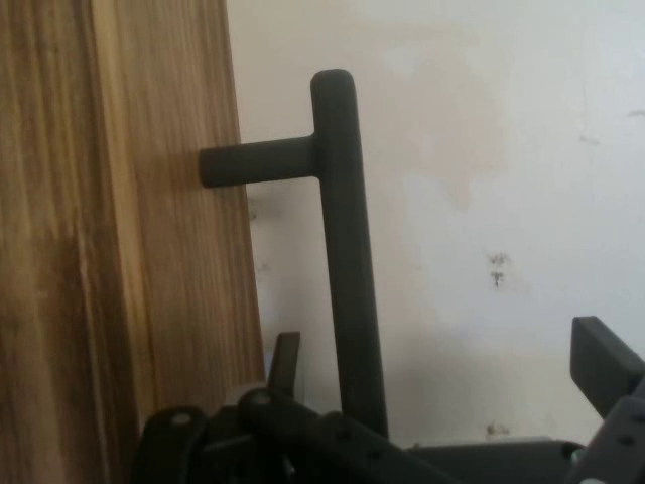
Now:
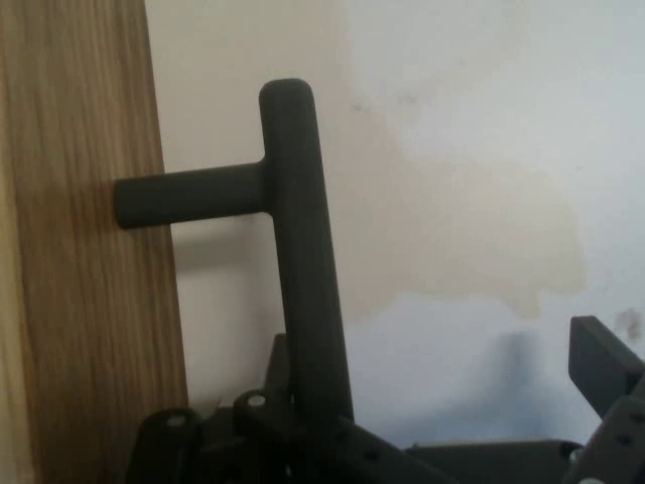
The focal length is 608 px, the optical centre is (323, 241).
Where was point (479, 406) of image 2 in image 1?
out of view
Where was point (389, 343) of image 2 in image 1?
out of view
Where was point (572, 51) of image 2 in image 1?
out of view
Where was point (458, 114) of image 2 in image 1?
out of view
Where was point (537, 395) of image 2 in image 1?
out of view
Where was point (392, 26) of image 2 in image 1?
out of view
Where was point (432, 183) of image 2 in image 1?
out of view
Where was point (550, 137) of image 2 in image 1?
out of view
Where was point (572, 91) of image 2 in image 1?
out of view
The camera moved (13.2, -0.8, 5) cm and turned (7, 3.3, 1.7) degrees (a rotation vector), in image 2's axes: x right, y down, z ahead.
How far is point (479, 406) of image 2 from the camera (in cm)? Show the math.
Same point in image 1: out of view, so can't triangulate
Depth ~ 22.4 cm
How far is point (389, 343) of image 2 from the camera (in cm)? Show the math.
Same point in image 1: out of view, so can't triangulate
Depth ~ 22.7 cm
